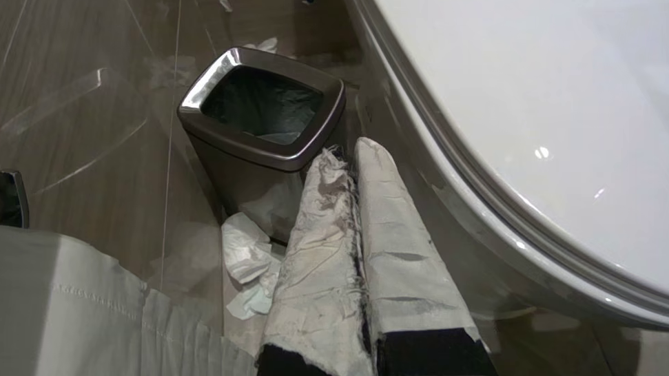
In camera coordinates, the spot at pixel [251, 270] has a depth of 73.3 cm.
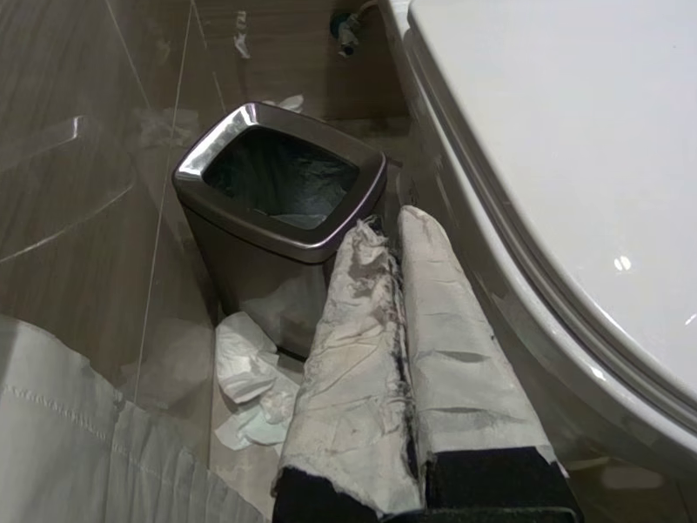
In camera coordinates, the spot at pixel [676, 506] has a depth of 63.2 cm.
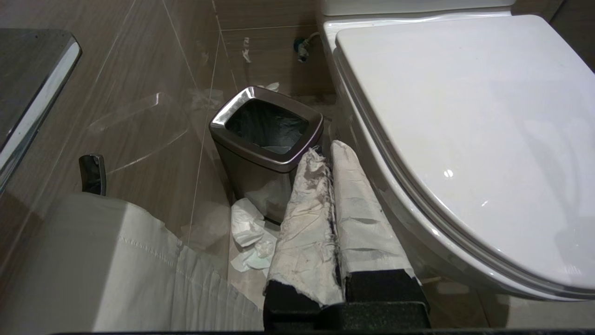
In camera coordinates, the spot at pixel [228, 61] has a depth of 94.1 cm.
